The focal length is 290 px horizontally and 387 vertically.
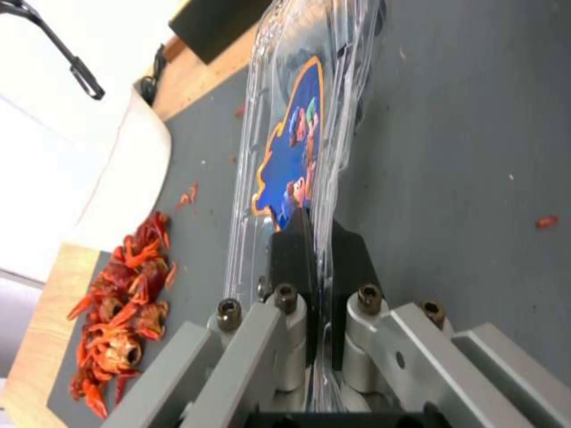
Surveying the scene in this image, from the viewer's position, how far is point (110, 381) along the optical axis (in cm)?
35.7

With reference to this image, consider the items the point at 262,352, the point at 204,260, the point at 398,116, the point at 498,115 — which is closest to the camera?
the point at 262,352

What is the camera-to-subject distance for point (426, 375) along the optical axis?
67 millimetres

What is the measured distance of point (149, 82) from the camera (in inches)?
25.24

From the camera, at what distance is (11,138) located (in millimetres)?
955

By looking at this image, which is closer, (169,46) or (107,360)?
(107,360)

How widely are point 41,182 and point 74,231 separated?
33.88 inches

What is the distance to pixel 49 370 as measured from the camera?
0.51 m

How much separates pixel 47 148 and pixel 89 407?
37.82 inches

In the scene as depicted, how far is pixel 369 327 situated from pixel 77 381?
17.09 inches

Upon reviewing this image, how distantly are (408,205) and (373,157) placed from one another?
0.144 ft

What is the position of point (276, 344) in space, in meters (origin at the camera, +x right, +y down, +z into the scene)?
(-0.003, 0.026, 0.077)

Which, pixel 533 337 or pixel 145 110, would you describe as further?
pixel 145 110

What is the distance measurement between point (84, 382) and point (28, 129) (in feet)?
3.20

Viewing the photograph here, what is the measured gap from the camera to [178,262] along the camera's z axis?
35.4cm

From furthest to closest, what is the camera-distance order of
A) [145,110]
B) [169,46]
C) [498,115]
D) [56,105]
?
[56,105] > [169,46] > [145,110] > [498,115]

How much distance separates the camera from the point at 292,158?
0.14 metres

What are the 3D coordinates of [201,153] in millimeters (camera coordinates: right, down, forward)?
(-122, -65, 411)

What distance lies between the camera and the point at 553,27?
172mm

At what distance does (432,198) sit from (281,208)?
0.10m

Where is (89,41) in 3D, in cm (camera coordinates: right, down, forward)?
(-51.2, -33.6, 73.9)

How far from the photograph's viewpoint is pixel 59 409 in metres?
0.43
